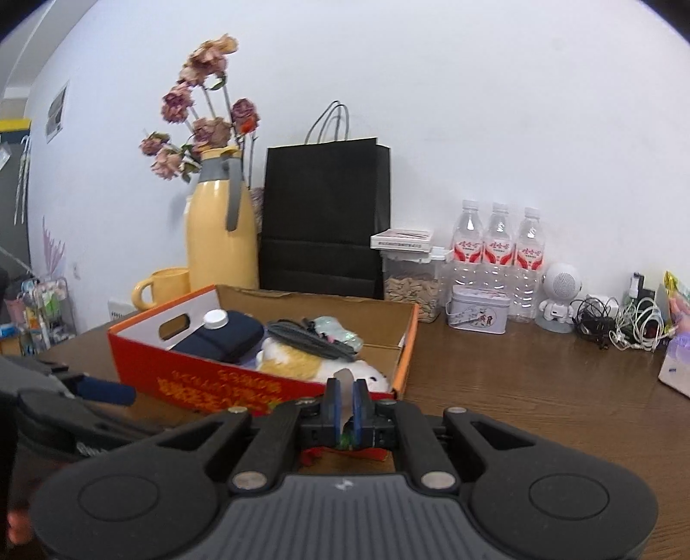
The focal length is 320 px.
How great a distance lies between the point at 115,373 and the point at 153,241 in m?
0.76

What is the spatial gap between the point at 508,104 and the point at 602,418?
0.59 m

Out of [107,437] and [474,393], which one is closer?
[107,437]

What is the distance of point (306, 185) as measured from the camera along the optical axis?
594 millimetres

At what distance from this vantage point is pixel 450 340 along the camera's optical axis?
489 millimetres

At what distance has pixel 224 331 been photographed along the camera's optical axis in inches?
13.98

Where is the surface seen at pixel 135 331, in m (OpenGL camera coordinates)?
(-0.262, -0.025, -0.338)

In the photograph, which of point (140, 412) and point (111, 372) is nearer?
point (140, 412)

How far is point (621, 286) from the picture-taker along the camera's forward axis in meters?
0.50

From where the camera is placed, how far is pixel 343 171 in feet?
1.82

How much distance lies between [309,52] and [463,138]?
432mm

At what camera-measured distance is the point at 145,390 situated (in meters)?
0.30

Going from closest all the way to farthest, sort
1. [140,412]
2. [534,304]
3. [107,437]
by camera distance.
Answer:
[107,437] < [140,412] < [534,304]

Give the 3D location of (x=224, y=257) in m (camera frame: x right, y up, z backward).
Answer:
(-0.216, 0.095, -0.535)

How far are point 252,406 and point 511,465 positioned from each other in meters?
0.23

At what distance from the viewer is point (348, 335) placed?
0.37m

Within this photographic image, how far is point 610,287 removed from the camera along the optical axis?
51.6 centimetres

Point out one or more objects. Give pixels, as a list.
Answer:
- thin translucent strip (345, 381)
